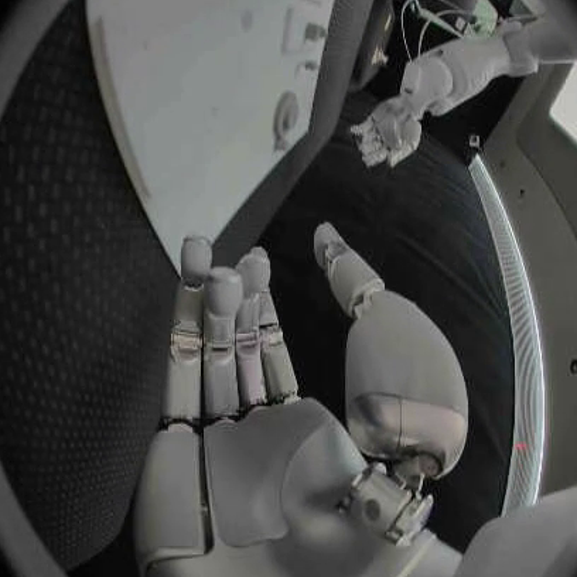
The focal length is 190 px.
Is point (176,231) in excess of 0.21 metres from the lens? No.
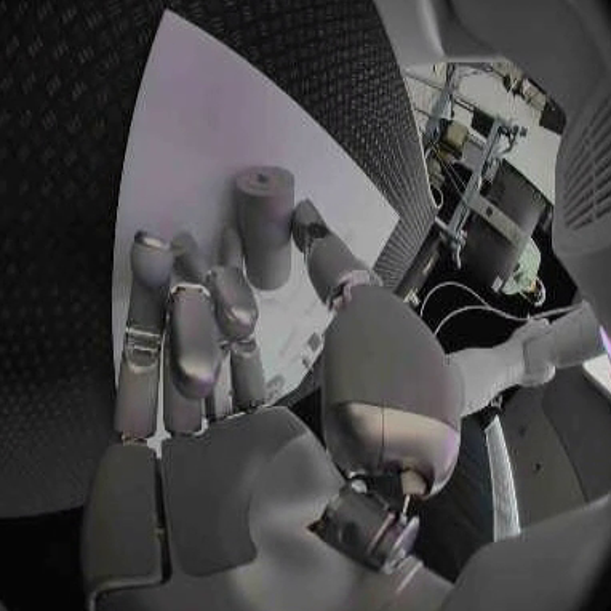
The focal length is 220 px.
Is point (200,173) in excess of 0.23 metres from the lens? No.
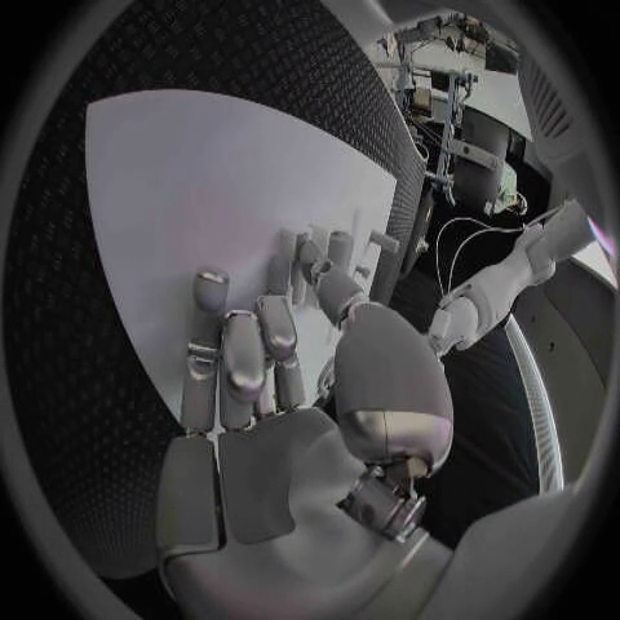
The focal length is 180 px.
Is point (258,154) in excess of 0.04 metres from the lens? Yes.
